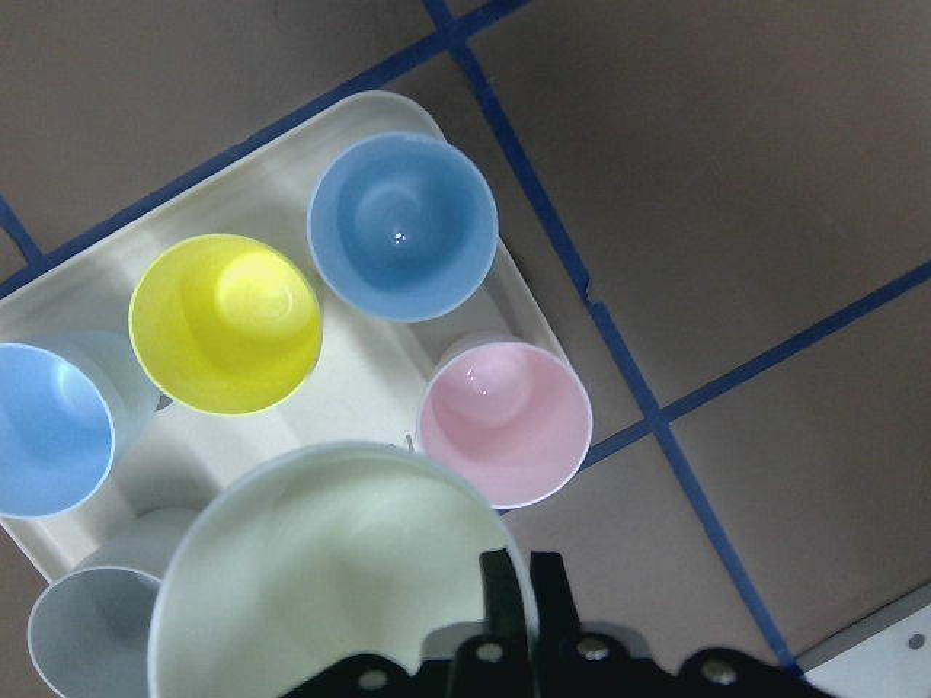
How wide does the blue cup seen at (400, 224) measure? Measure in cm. Approximately 7.6 cm.
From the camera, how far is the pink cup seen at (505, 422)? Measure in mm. Approximately 363 mm.
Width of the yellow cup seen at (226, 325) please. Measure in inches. Approximately 3.0 in.
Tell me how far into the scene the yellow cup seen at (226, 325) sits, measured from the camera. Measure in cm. Approximately 34.9 cm.
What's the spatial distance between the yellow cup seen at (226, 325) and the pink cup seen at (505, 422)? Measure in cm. Approximately 15.5 cm.
